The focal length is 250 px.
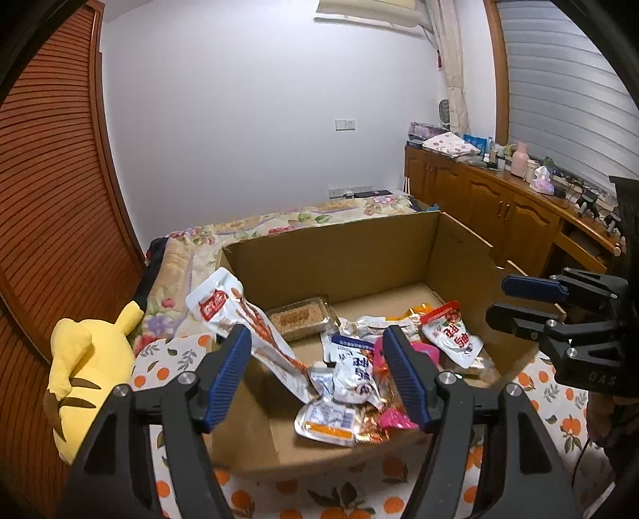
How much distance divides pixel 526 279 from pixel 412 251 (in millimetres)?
205

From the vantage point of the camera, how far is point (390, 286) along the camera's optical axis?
1.199 ft

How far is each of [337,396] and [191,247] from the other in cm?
99.6

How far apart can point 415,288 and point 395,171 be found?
2042 millimetres

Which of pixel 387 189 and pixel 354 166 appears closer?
pixel 354 166

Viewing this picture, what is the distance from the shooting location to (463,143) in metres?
1.447

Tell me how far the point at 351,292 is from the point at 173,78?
1.982 metres

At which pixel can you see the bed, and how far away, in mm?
(279,220), 1247 mm

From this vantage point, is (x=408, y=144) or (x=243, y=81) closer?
(x=243, y=81)

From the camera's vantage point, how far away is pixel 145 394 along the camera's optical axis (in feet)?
0.199

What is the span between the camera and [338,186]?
81.08 inches

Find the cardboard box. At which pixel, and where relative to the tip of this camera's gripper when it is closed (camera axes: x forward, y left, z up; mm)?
(347, 255), offset (186, -39, 47)

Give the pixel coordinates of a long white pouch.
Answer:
[243, 319]

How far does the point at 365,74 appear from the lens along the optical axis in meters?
1.530

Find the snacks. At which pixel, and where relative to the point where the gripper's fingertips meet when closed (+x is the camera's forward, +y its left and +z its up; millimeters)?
(359, 379), offset (89, -41, -76)

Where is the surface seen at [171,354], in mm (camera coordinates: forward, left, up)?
(283, 205, -125)

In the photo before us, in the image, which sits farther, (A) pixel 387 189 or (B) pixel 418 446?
(A) pixel 387 189

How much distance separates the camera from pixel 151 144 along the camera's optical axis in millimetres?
1408

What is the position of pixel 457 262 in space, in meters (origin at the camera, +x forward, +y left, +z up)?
(0.298, -0.190, 0.004)

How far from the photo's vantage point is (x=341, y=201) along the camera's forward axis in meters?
1.378

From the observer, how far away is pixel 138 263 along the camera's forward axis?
0.928 meters
